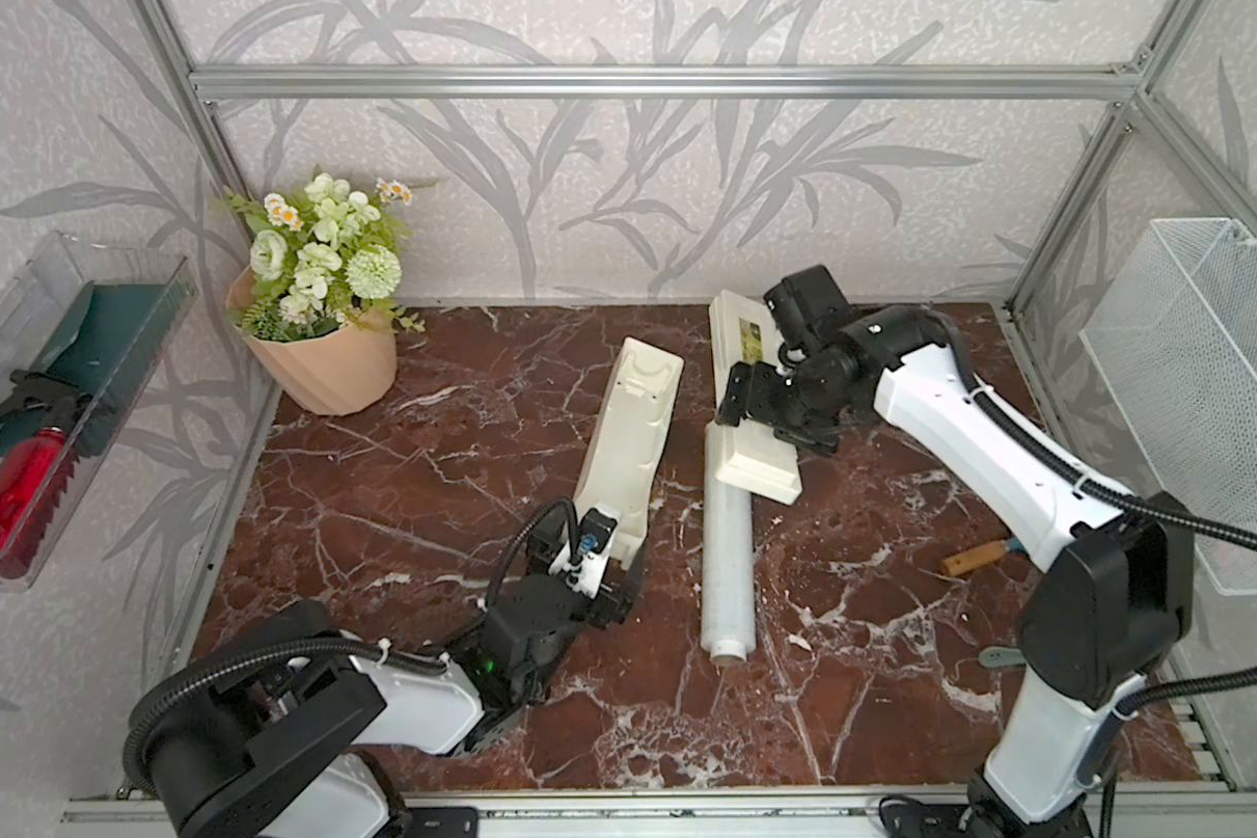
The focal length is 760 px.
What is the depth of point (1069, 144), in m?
1.060
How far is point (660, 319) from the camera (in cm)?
122.1
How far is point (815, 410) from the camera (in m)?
0.720
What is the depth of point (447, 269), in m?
1.231
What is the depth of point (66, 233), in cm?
77.5
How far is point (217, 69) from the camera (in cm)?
95.6
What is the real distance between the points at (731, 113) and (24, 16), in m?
0.776
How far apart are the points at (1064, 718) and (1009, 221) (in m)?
0.826
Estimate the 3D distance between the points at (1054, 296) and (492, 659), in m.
1.014
